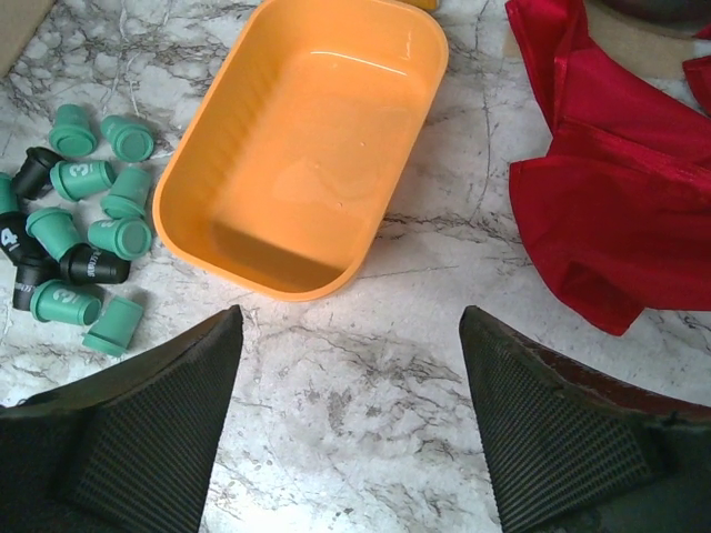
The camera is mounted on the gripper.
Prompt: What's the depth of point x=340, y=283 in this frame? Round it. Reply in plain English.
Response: As far as I can tell, point x=340, y=283 is 28 cm from the camera.

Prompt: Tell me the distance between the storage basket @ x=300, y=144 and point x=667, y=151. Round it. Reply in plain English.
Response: Taking depth into account, the storage basket @ x=300, y=144 and point x=667, y=151 are 29 cm apart.

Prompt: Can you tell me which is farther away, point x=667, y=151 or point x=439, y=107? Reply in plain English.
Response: From the camera's viewpoint, the farther of point x=667, y=151 and point x=439, y=107 is point x=439, y=107.

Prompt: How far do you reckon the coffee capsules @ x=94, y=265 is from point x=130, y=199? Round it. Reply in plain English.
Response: The 3D distance between the coffee capsules @ x=94, y=265 and point x=130, y=199 comes to 6 cm.

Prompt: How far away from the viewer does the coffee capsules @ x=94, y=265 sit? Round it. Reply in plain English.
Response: The coffee capsules @ x=94, y=265 are at a depth of 35 cm.

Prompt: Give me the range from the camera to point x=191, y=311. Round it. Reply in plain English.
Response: Measured from the camera, point x=191, y=311 is 36 cm away.

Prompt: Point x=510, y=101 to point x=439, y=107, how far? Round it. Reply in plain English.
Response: The real-world distance between point x=510, y=101 and point x=439, y=107 is approximately 6 cm.

